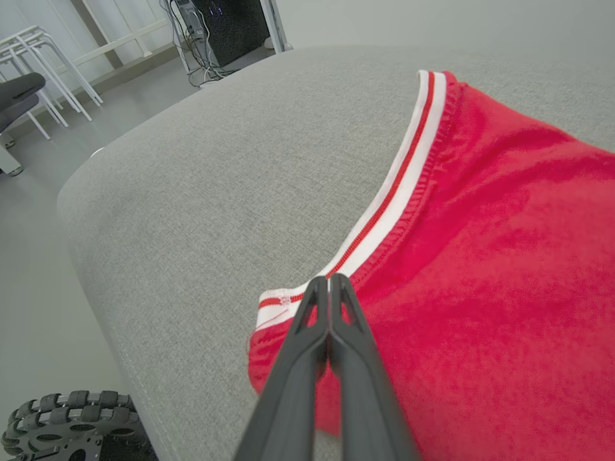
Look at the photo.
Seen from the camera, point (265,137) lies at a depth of 302 mm.
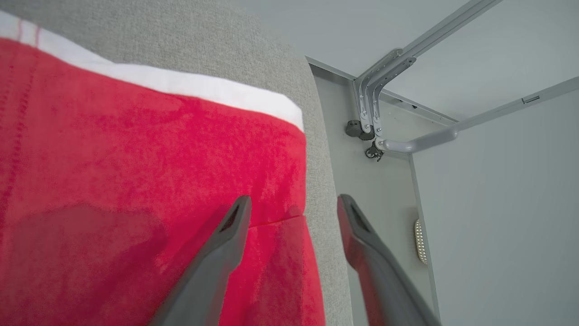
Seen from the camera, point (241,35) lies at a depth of 207 mm.
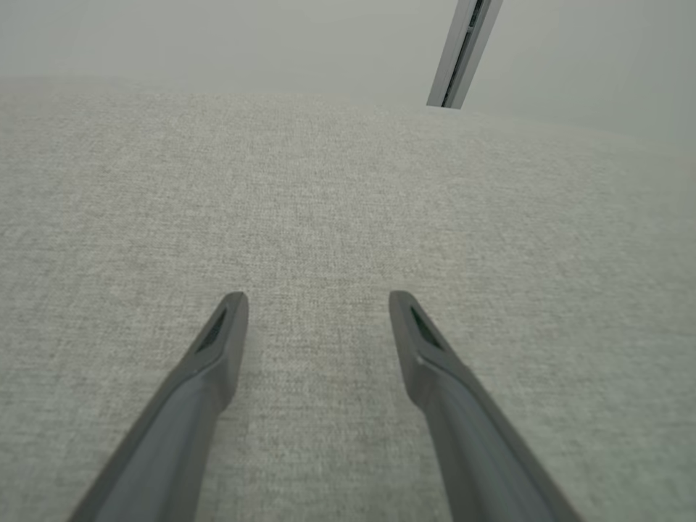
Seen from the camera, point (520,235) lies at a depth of 169 mm.
